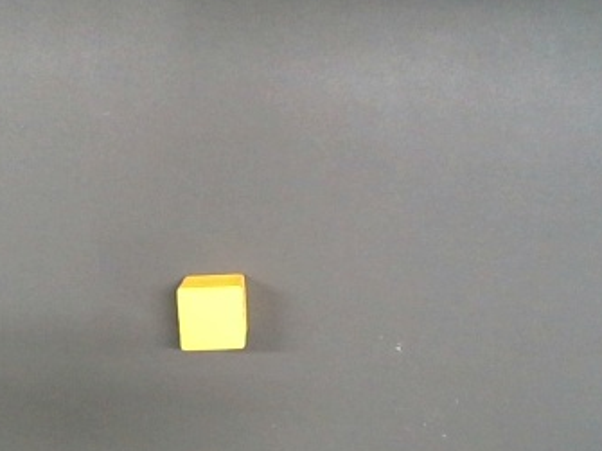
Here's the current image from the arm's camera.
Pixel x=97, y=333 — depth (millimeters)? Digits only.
582
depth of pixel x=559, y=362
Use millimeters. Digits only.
604
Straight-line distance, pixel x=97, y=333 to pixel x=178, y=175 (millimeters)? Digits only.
153
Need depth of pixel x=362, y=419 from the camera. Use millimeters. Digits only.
603
